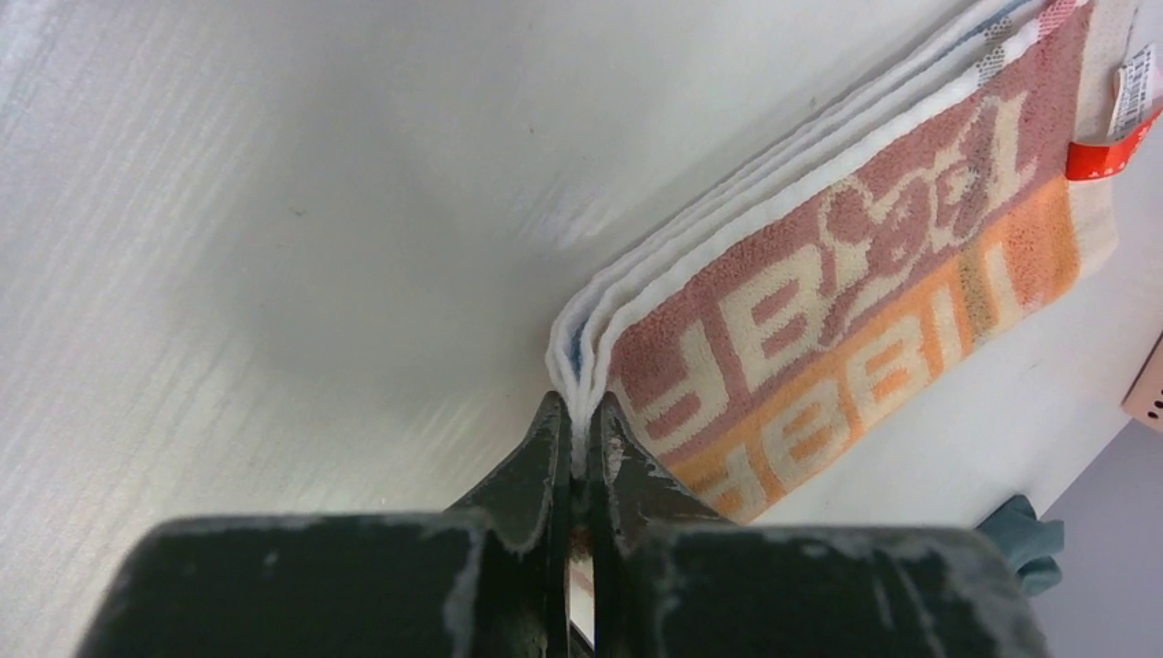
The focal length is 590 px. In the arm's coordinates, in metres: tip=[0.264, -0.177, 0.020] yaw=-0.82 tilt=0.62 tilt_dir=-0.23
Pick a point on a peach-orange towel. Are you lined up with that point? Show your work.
Peach-orange towel: at (837, 288)
Spot straight below the gripper: (557, 377)
Gap right in the image ≈ 0.087 m
Gap up in the image ≈ 0.010 m
Image right, in the arm's axes = (cos(yaw), sin(yaw)) = (cos(-0.82), sin(-0.82)) = (0.682, -0.731)
Image up, in the arm's axes = (-sin(yaw), cos(yaw)) = (0.731, 0.682)
Move = gap right · image right + gap up · image up = 0.087 · (0.682, -0.731) + 0.010 · (0.731, 0.682) = (0.067, -0.057) m
New position = tip + move = (0.264, -0.177) + (0.067, -0.057) = (0.331, -0.234) m
Distance to move = √(0.067² + (-0.057)²) = 0.088 m
Lined up (within 0.02 m)? 0.088 ≥ 0.02, so no
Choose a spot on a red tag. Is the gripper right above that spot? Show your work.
Red tag: at (1104, 154)
Spot straight below the gripper: (557, 377)
Gap right in the image ≈ 0.200 m
Gap up in the image ≈ 0.039 m
Image right, in the arm's axes = (cos(yaw), sin(yaw)) = (cos(-0.82), sin(-0.82)) = (0.682, -0.731)
Image up, in the arm's axes = (-sin(yaw), cos(yaw)) = (0.731, 0.682)
Move = gap right · image right + gap up · image up = 0.200 · (0.682, -0.731) + 0.039 · (0.731, 0.682) = (0.165, -0.120) m
New position = tip + move = (0.264, -0.177) + (0.165, -0.120) = (0.429, -0.297) m
Distance to move = √(0.165² + (-0.120)²) = 0.204 m
Lined up (within 0.02 m)? 0.204 ≥ 0.02, so no
